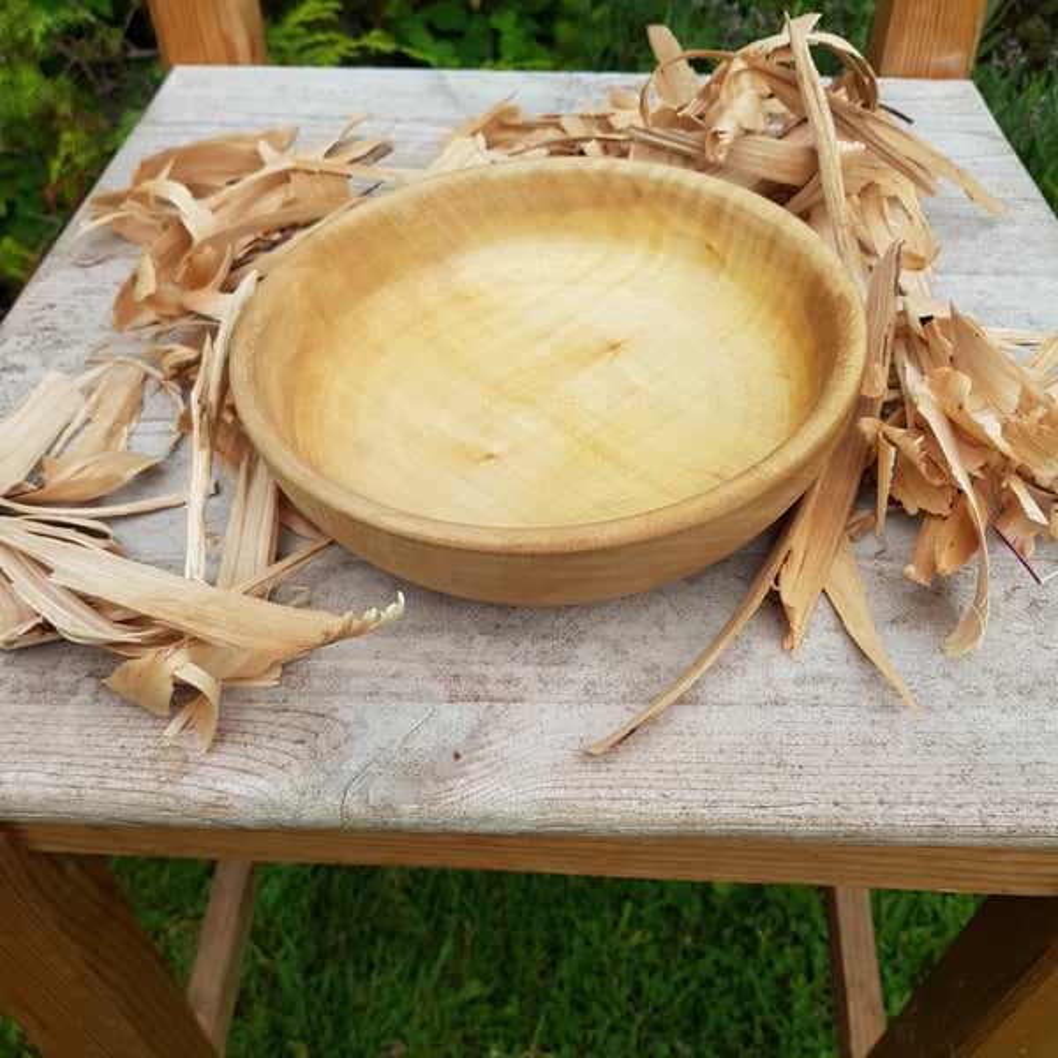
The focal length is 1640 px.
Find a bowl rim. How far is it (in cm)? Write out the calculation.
Position in the image: (605, 528)
Edge pixels: (240, 417), (864, 348)
Size in pixels = √((864 − 240)² + (417 − 348)²) = 628 px
True size ≈ 20.9 cm
Distance = focal length × true size / size in pixels = 1640 × 20.9 / 628 = 54.6 cm
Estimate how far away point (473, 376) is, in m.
0.655
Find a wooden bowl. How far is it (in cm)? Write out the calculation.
Position in the image: (549, 376)
Edge pixels: (237, 397), (861, 355)
Size in pixels = √((861 − 237)² + (397 − 355)²) = 625 px
True size ≈ 24.2 cm
Distance = focal length × true size / size in pixels = 1640 × 24.2 / 625 = 63.5 cm
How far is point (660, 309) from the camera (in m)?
0.672
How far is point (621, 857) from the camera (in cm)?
62.0
